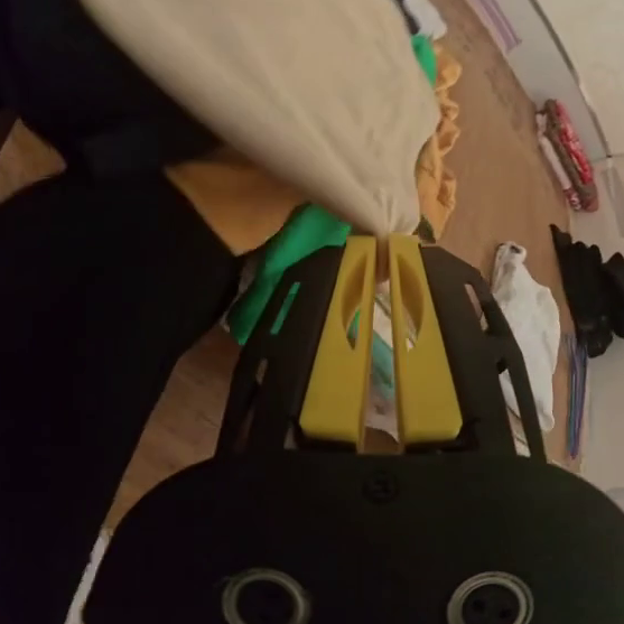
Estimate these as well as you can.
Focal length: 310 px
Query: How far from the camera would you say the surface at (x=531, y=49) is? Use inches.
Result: 40
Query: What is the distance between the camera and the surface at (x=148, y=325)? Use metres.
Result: 0.16
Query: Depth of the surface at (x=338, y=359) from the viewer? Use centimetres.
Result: 8
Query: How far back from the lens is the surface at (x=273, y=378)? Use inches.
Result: 3
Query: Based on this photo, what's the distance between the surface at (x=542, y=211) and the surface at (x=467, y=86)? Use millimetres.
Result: 513
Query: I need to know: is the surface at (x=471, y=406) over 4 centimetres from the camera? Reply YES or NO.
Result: YES
